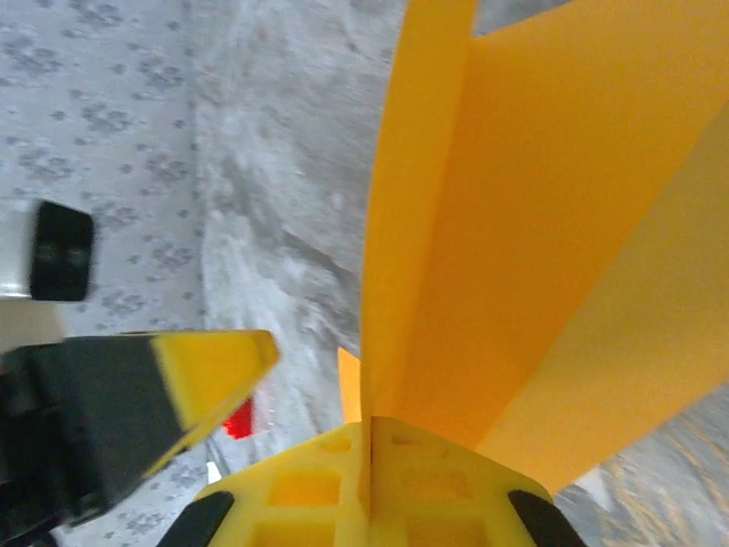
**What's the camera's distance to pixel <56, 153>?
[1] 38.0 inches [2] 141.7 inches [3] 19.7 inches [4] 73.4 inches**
3

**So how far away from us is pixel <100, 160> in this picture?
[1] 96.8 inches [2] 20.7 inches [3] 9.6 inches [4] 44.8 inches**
2

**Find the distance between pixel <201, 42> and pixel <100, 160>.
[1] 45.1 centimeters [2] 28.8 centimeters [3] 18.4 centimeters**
3

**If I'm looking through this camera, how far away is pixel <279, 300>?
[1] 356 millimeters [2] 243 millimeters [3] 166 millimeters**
1

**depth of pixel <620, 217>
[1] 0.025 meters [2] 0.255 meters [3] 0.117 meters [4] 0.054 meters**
3

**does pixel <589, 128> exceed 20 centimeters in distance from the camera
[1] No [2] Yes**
1

